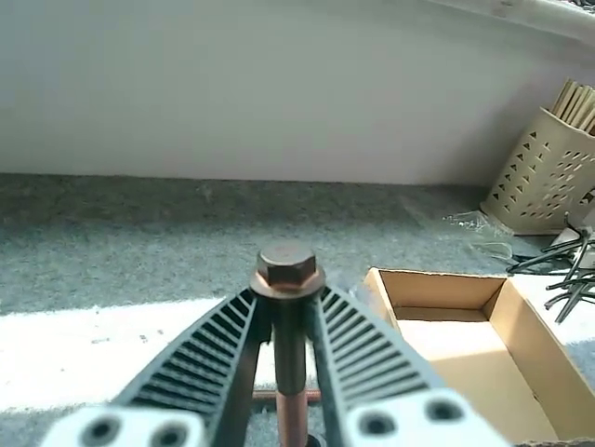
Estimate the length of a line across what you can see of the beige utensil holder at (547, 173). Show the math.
Real size ≈ 14.9 cm
Edge pixels: (515, 230), (577, 129)
Size in the image = √((577 - 515)² + (230 - 129)²) = 119 px
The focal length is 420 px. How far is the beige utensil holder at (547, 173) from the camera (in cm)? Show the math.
Depth = focal length · real size / size in the image = 420 · 14.9 / 119 = 52.6 cm
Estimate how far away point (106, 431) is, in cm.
7.1
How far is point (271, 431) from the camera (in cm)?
28.7
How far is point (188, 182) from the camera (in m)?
0.485
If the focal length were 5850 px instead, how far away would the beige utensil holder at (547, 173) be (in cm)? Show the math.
Depth = focal length · real size / size in the image = 5850 · 14.9 / 119 = 732.5 cm
